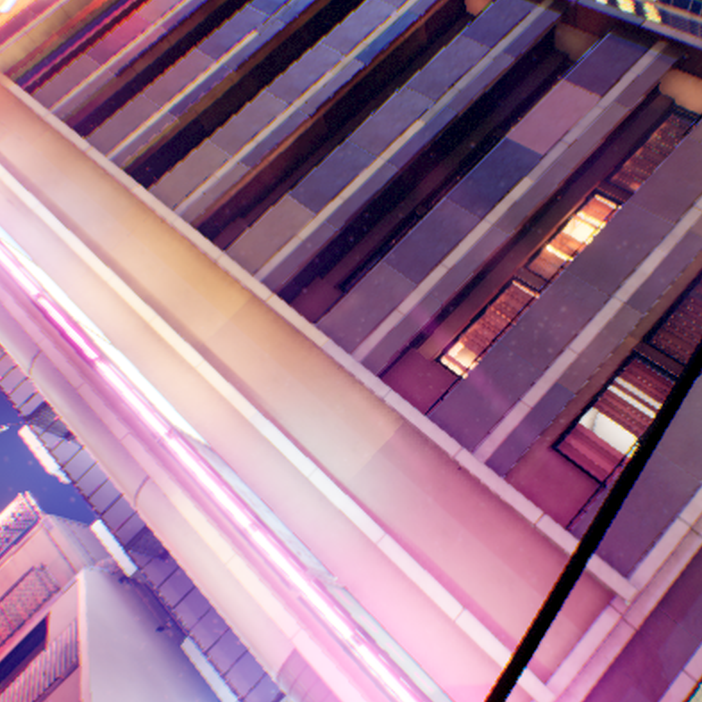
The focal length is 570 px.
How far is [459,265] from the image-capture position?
1154cm

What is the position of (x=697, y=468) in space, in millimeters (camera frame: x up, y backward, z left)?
(-1890, -8423, -5567)

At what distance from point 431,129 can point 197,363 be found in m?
7.42

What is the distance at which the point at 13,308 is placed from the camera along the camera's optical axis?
47.0ft

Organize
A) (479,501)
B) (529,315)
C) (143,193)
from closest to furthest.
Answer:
(479,501) → (529,315) → (143,193)

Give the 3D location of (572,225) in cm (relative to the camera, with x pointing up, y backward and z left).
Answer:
(326, -1484, -591)

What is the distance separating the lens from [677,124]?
13.6 m

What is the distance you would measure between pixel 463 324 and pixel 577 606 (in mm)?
6297

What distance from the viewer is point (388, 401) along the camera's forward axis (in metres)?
10.4

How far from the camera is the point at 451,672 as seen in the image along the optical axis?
8.29 meters

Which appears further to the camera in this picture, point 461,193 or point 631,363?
point 461,193

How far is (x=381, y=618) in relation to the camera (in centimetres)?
898

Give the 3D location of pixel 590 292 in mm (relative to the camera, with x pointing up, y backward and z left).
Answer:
(1090, -10426, -4539)

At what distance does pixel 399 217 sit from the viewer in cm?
1436

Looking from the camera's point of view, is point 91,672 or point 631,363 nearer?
point 631,363

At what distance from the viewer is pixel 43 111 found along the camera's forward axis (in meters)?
17.7

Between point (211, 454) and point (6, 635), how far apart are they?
503 inches

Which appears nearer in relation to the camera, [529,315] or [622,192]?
[529,315]

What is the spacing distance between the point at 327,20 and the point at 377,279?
10.4m

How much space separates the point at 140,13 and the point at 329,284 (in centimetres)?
1132

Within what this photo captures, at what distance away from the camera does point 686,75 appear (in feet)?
42.0

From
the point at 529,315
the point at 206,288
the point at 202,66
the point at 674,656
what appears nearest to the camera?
the point at 674,656

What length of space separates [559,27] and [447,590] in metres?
14.1
